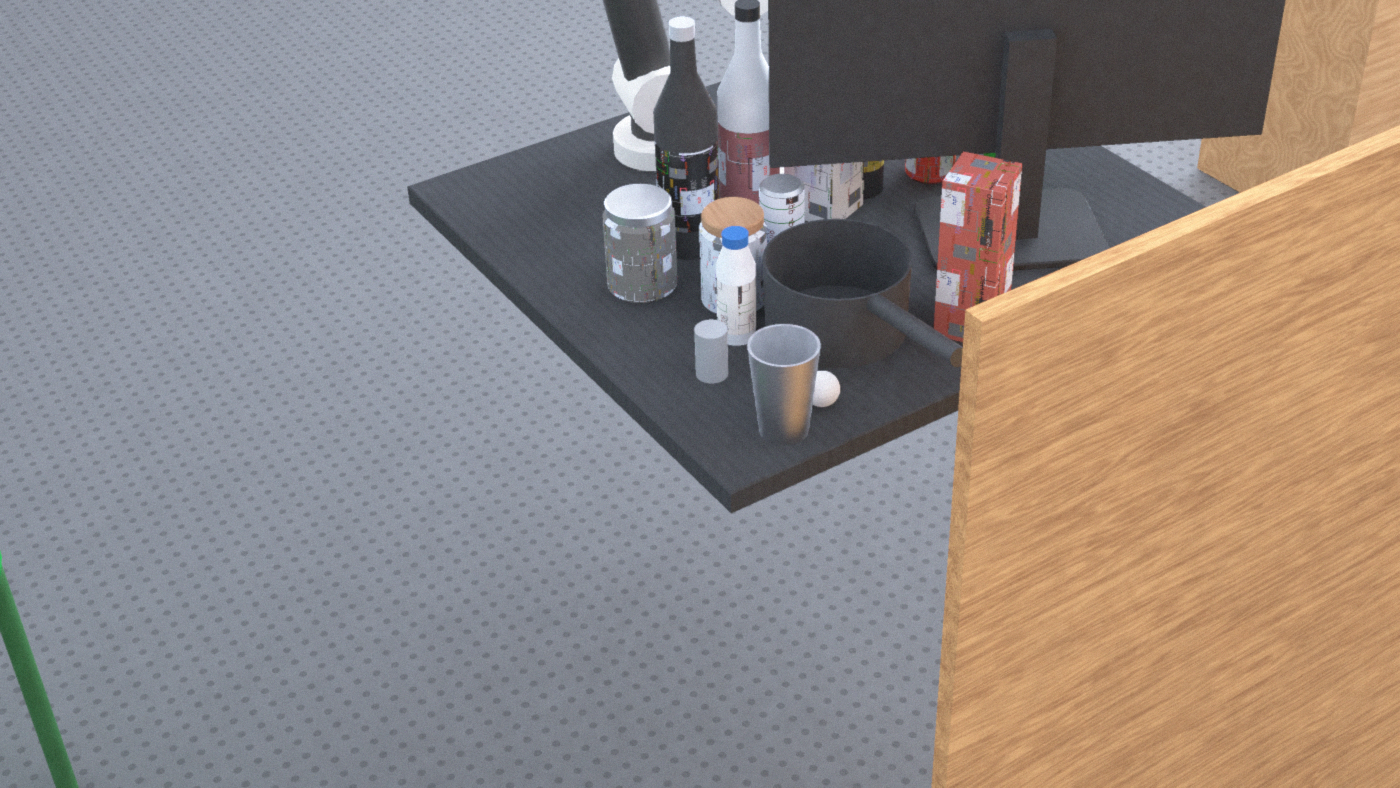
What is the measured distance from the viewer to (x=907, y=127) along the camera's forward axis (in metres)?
2.21

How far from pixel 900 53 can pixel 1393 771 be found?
1.09 m

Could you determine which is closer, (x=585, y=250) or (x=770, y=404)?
(x=770, y=404)

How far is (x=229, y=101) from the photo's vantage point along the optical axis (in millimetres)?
4119

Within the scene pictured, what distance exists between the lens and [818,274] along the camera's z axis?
2.21m

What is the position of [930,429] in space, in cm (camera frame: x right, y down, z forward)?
(38.8, 6.0, 311.8)

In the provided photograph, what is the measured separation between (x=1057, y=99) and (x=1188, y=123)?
0.17 meters

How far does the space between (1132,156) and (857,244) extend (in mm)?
1807

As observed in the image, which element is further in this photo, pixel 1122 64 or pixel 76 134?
pixel 76 134

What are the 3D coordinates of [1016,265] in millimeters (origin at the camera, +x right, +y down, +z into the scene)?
(383, -155, 2240)

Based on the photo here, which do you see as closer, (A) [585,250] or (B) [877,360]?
(B) [877,360]

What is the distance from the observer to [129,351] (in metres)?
3.36

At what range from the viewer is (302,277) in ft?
11.62

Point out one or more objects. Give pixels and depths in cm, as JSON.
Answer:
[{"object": "jar", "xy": [640, 243], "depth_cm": 215.5}, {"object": "cup", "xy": [783, 381], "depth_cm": 192.6}]

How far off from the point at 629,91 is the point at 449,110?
5.683ft

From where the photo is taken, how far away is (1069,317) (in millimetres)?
1470

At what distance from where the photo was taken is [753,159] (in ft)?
7.38

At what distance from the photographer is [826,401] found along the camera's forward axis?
2.02m
